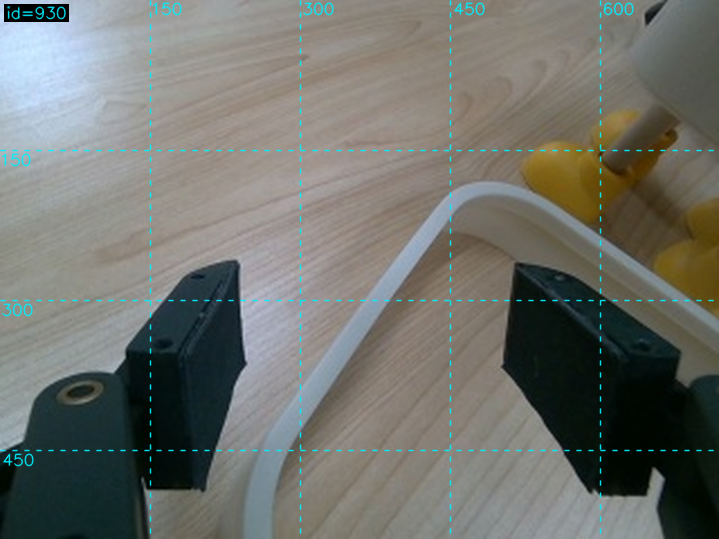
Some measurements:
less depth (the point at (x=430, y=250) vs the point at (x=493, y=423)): the point at (x=493, y=423)
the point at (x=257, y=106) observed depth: 214 mm
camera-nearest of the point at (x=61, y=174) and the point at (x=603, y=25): the point at (x=61, y=174)
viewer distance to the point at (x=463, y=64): 295 mm
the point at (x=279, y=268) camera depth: 173 mm
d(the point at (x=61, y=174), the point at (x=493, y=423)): 172 mm
